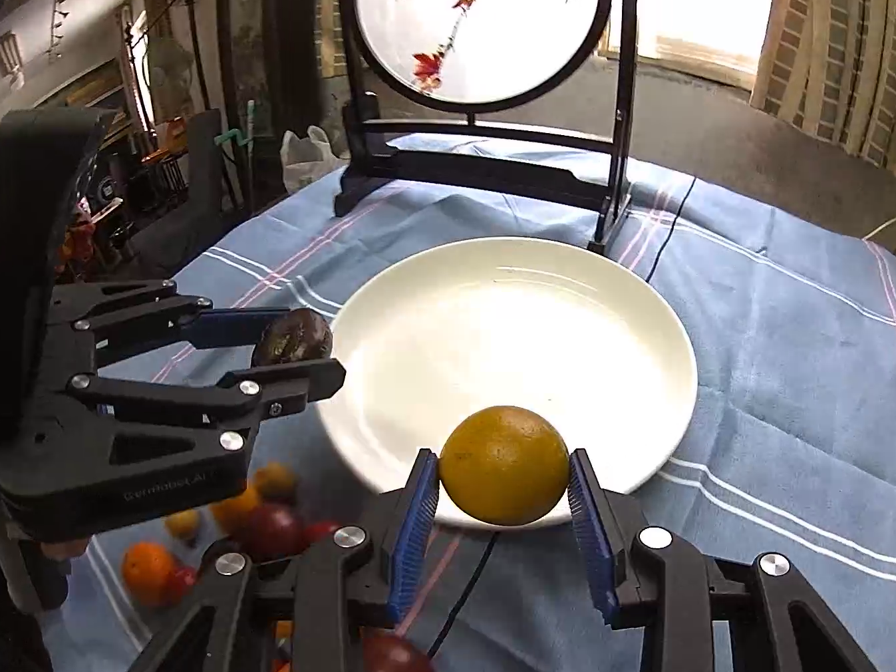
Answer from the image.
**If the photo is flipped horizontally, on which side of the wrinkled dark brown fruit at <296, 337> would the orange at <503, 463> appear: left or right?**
left

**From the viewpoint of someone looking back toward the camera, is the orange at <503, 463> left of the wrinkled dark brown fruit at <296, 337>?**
yes

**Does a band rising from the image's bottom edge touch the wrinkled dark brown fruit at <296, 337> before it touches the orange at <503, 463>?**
no

